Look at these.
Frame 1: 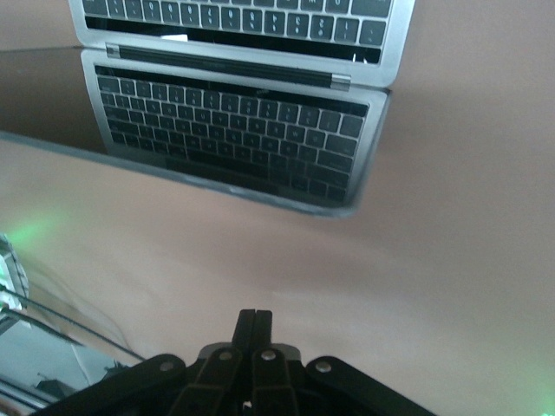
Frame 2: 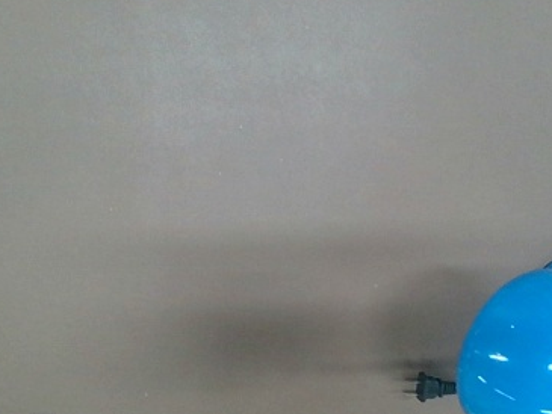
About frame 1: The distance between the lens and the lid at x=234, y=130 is 27.5 cm.
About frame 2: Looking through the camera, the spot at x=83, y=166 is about 56.1 cm away.
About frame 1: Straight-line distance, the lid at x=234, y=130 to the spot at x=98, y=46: 17.3 cm.
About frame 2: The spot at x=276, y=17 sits 54.5 cm from the camera.
